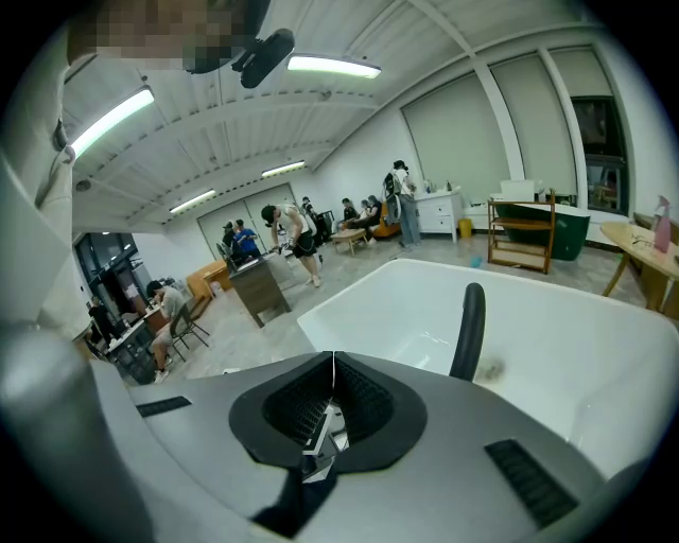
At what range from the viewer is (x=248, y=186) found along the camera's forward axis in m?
4.07

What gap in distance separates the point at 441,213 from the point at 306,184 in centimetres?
429.2

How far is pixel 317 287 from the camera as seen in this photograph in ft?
7.74

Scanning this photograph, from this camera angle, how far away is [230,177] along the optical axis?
320.3 cm

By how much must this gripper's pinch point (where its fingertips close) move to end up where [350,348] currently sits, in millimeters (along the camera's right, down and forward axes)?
(69, 351, 697)

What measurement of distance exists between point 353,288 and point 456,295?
0.53m

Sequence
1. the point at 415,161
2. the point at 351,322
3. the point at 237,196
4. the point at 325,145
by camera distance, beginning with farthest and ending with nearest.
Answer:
the point at 237,196, the point at 325,145, the point at 415,161, the point at 351,322

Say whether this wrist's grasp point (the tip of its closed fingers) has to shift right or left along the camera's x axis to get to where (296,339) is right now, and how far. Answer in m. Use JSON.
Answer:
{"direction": "left", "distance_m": 0.415}

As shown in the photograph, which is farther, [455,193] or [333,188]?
[333,188]

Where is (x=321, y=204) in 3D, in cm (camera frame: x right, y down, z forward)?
(-63.9, -256.6, 573.2)

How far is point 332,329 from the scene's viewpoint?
77.7 cm

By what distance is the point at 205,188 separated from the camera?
290.5 centimetres

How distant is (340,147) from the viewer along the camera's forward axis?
3711mm

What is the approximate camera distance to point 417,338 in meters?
0.92

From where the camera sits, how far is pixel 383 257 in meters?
2.55

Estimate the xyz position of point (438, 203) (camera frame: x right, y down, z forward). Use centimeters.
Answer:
(150.8, -105.1, 209.0)

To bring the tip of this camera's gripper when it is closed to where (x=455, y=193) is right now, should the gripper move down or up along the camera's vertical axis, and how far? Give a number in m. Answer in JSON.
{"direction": "up", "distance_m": 1.256}

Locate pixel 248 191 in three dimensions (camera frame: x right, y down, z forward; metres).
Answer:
(-2.679, -2.410, 4.106)

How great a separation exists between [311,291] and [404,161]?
299.5 cm

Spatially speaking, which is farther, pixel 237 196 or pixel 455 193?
pixel 237 196

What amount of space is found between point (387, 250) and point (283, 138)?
10.125ft

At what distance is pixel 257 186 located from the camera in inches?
164.35

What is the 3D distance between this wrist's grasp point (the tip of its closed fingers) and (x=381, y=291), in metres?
0.85

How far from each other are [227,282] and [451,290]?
5141 millimetres

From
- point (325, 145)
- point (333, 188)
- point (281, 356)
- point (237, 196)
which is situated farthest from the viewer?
point (333, 188)

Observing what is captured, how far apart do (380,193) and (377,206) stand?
1.329 feet

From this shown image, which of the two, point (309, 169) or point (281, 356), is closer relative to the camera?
point (281, 356)
